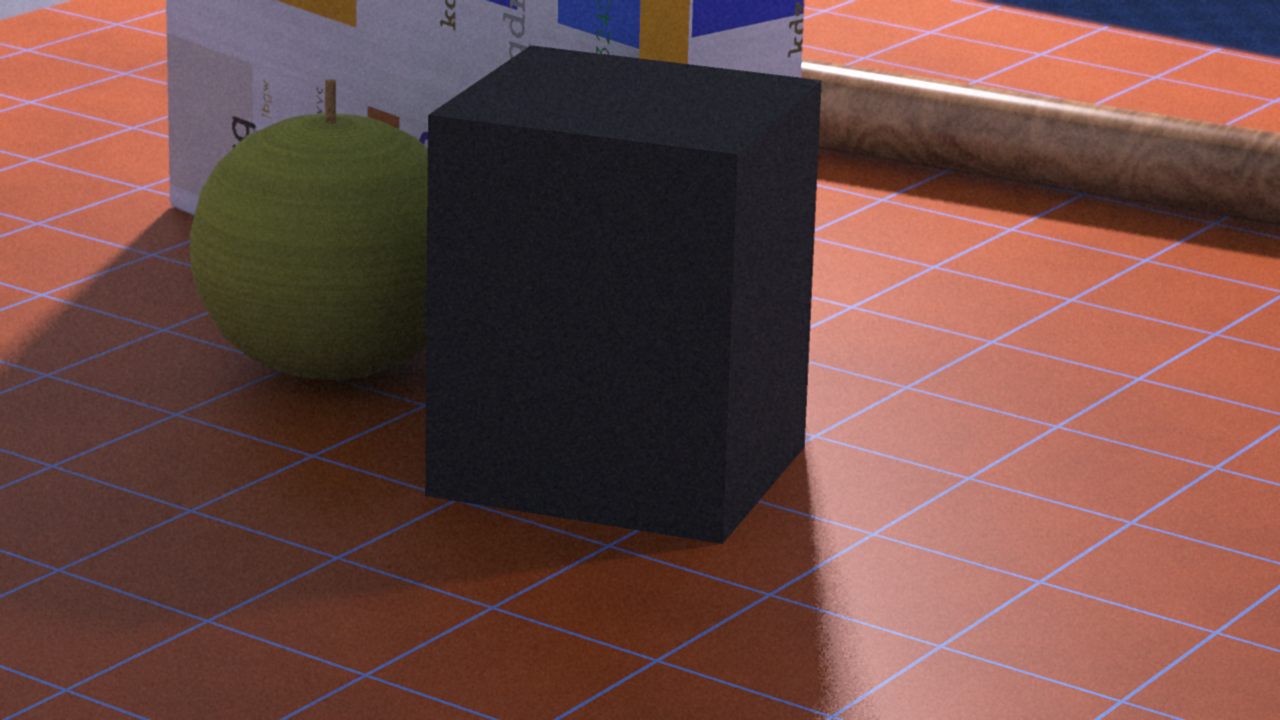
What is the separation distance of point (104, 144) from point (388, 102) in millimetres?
164

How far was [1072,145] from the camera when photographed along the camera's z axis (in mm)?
1000

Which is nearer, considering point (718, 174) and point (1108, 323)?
point (718, 174)

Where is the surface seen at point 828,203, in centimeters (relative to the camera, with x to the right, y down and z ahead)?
(5.2, -4.3, 100.0)

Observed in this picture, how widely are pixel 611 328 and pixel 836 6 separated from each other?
0.458 m

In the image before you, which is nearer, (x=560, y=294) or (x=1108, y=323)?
(x=560, y=294)

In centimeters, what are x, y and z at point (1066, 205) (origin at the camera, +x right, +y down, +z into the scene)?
(11.9, -4.3, 100.5)

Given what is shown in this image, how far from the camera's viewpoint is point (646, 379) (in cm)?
76.7

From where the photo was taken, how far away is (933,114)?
1.018 meters

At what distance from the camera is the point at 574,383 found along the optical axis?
773 mm

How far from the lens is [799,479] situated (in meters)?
0.809

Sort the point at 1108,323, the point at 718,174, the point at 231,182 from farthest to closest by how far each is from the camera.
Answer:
the point at 1108,323, the point at 231,182, the point at 718,174

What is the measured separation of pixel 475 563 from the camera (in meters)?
0.760

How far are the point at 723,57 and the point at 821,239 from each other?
136 mm

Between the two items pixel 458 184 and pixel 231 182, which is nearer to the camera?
pixel 458 184

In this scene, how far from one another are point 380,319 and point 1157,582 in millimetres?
192

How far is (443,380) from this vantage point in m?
0.783

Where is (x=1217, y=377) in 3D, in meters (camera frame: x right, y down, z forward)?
(0.141, 0.004, 0.878)

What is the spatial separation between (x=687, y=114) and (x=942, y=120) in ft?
0.849

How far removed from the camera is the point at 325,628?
0.727 meters

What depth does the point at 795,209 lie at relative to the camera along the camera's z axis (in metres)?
0.791

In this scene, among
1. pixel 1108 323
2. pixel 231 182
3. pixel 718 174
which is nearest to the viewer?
pixel 718 174

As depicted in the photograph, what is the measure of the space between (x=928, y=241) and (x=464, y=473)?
0.224 m
